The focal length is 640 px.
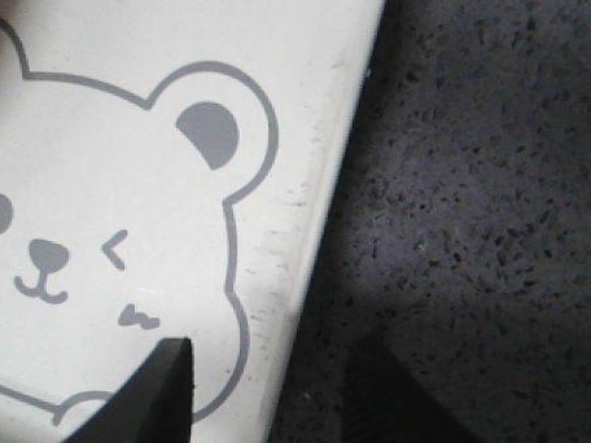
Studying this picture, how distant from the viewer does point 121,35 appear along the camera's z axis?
0.16 meters

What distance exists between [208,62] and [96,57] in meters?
0.03

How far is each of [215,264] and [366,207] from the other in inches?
1.55

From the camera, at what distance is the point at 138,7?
161 mm

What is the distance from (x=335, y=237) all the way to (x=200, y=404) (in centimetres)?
5.3

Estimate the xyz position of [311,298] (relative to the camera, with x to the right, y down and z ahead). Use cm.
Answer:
(0.4, 1.8, 15.3)

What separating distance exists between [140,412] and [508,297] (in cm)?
8.7

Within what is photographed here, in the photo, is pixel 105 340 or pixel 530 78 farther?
pixel 105 340

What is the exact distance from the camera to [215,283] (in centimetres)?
15.7

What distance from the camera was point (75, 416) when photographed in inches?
6.52

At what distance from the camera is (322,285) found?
152mm

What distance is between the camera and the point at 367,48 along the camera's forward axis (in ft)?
0.47

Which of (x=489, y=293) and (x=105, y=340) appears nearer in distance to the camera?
(x=489, y=293)

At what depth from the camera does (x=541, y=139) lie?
0.463 ft

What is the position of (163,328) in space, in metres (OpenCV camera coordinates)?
(-0.033, 0.027, 0.160)

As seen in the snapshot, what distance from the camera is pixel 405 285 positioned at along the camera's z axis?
14.7 centimetres

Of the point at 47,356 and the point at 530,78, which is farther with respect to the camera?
the point at 47,356

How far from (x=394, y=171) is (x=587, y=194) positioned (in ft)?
0.13

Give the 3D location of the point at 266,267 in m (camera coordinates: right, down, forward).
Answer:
(-0.007, 0.011, 0.154)

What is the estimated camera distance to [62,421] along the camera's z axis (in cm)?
16.6

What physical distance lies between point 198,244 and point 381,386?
0.07m
